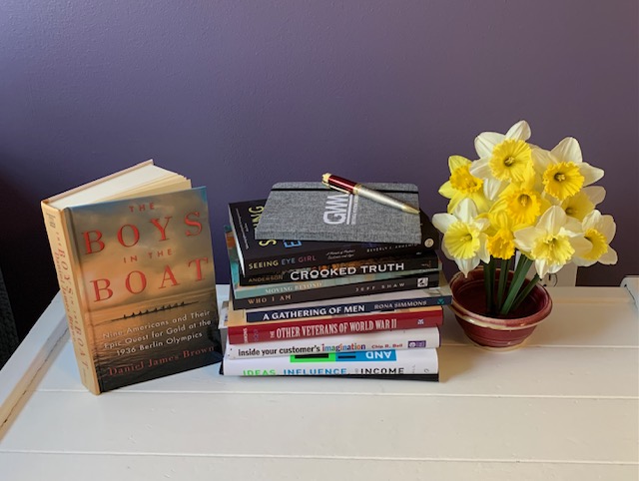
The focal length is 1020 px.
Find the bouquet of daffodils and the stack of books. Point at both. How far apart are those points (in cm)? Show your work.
Bouquet of daffodils: pixel (522, 213), depth ≈ 113.1 cm
Stack of books: pixel (330, 303), depth ≈ 118.0 cm
Gap in the image plane ≈ 23.6 cm
Depth gap = 118.0 − 113.1 = 4.9 cm
Distance = √(gap in the image plane² + depth gap²) = √(23.6² + 4.9²) = 24.1 cm
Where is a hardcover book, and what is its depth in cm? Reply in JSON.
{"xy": [136, 276], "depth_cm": 115.5}
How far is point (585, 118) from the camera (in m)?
1.38
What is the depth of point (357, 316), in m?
1.18
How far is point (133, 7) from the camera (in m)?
1.32
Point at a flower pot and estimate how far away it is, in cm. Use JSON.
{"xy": [495, 325], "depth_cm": 121.0}
